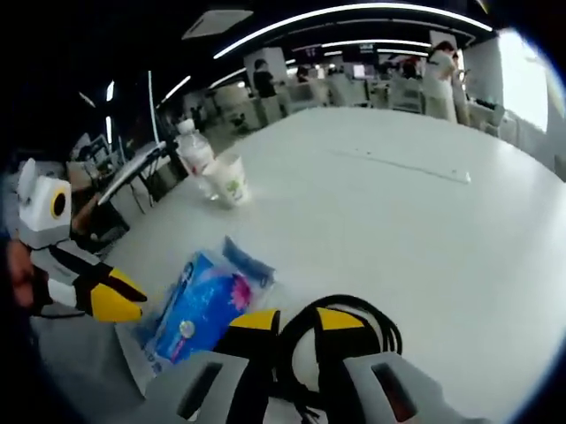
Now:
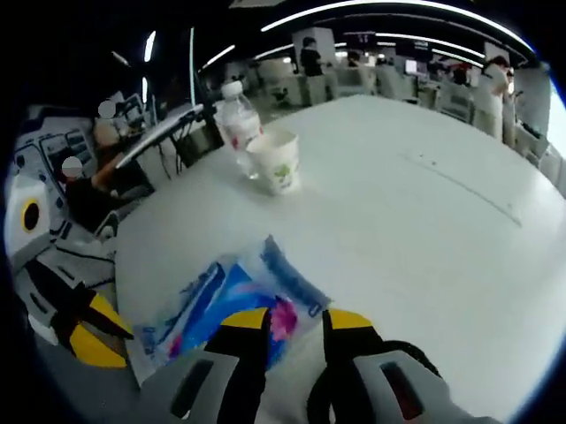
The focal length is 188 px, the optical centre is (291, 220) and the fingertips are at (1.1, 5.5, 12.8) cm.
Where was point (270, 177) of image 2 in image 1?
[224, 193]
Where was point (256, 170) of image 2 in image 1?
[215, 190]
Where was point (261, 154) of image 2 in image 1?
[214, 175]
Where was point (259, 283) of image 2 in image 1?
[221, 268]
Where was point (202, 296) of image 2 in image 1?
[180, 290]
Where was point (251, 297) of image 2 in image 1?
[217, 280]
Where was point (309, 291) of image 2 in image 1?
[258, 267]
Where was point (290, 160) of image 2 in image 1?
[237, 176]
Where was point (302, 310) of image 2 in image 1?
[255, 283]
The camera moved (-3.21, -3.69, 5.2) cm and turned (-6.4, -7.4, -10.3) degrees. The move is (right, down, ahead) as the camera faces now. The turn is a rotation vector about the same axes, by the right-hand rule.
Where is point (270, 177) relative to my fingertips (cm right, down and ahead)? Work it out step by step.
Same point in image 1: (224, 193)
Lens distortion: too large to triangulate
Depth: about 25.4 cm
Right of the camera: about -2.9 cm
Down from the camera: about -6.1 cm
From the fingertips = (right, down, depth) - fingertips = (-2.9, -6.1, 25.4) - (1.1, 5.5, 12.8) = (-4.0, -11.6, 12.6) cm
Between the fingers? no
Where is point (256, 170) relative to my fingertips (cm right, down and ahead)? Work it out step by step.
Same point in image 1: (215, 190)
Lens distortion: too large to triangulate
Depth: about 25.5 cm
Right of the camera: about -4.9 cm
Down from the camera: about -7.2 cm
From the fingertips = (right, down, depth) - fingertips = (-4.9, -7.2, 25.5) - (1.1, 5.5, 12.8) = (-6.0, -12.7, 12.7) cm
Between the fingers? no
